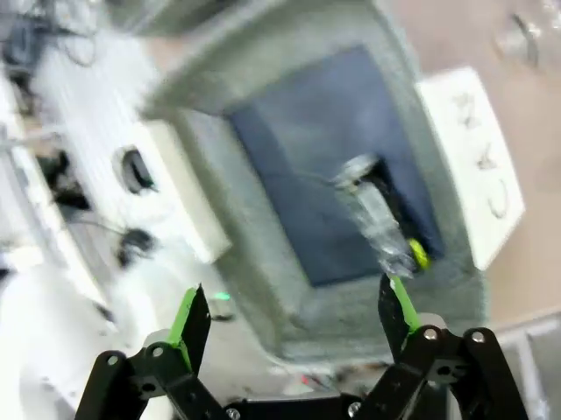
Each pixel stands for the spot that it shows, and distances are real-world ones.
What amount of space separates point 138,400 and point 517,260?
34.9 centimetres

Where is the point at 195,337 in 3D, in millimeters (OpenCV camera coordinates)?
(-33, 49, 119)

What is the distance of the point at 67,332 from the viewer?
0.26 metres

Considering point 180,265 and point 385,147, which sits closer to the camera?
point 385,147

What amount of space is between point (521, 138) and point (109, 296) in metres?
0.49

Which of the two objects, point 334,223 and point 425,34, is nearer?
point 425,34

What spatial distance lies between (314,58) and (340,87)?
3.6cm

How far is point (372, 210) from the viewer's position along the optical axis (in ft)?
0.87

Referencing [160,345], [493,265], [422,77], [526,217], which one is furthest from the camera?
[493,265]

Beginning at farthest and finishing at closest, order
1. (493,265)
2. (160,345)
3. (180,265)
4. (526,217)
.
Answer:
(180,265), (493,265), (526,217), (160,345)

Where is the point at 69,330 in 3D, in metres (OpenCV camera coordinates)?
(-0.215, 0.118, 0.264)

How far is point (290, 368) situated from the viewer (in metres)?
0.29

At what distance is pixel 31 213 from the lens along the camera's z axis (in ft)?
2.14

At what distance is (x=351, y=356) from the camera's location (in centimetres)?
26.5

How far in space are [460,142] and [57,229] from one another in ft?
2.65

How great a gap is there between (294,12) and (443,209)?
21.1 cm

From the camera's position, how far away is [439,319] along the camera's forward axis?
102 millimetres

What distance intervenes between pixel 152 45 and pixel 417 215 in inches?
13.74

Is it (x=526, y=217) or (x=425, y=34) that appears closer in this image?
(x=425, y=34)

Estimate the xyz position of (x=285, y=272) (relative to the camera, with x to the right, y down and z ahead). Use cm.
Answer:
(0.7, 6.5, 36.0)

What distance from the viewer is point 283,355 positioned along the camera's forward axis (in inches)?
11.99

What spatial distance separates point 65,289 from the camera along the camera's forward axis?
278mm

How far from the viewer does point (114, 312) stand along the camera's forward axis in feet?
1.11
